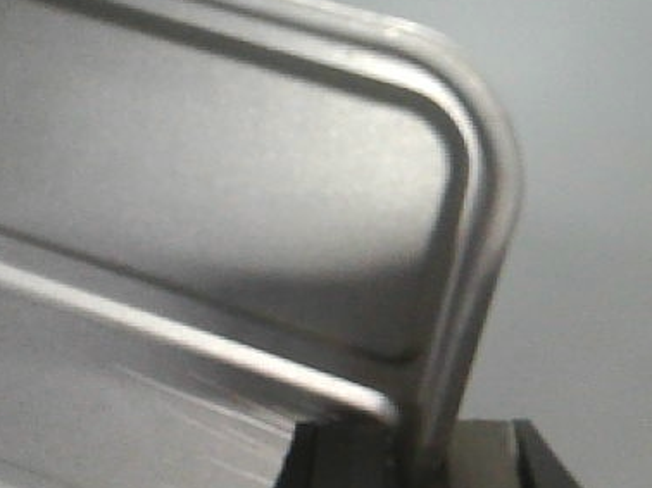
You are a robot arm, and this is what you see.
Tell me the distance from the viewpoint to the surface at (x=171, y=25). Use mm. 116
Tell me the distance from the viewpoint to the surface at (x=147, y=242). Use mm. 127
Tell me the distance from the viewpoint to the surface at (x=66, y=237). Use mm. 132
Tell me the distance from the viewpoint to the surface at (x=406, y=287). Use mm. 114
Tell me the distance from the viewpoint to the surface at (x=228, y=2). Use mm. 110
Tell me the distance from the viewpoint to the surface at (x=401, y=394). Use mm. 114
